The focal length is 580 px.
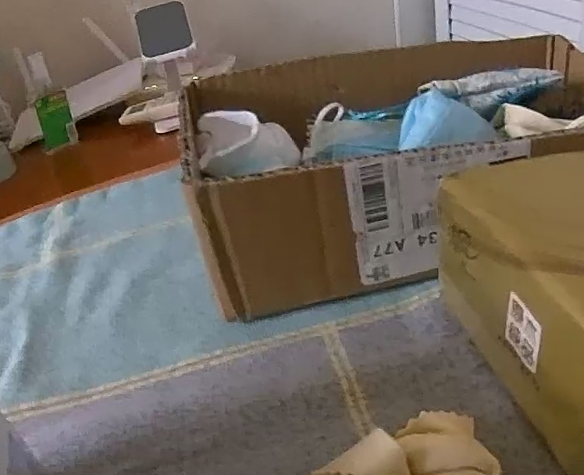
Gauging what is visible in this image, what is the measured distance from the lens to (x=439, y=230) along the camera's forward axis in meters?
0.215

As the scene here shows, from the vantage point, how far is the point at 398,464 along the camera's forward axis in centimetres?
14.0

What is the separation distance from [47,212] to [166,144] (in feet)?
0.850

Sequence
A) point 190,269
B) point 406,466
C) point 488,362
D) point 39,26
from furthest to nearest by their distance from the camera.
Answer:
1. point 39,26
2. point 190,269
3. point 488,362
4. point 406,466

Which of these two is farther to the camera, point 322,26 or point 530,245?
point 322,26

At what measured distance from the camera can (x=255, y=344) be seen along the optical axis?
0.233 metres

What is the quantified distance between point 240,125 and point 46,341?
136 mm

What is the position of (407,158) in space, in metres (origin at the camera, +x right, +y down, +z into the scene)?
(0.042, -0.030, 0.212)

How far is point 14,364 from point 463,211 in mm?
211

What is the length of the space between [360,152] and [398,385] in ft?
0.387

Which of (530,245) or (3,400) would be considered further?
(3,400)

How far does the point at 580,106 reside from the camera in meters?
0.294

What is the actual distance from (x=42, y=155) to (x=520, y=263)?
686 millimetres

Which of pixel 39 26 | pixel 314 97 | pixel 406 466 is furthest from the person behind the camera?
pixel 39 26

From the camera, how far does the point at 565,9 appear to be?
21.66 inches

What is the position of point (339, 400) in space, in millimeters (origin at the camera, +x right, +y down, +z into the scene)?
(16, 57, 198)

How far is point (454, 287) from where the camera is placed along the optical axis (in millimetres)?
216

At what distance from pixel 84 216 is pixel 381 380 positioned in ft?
0.819

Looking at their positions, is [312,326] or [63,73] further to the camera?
[63,73]

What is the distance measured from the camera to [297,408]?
198 mm

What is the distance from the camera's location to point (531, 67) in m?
0.333

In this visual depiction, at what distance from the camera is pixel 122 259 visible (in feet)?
1.028

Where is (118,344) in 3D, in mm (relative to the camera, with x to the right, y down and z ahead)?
(-79, 45, 250)
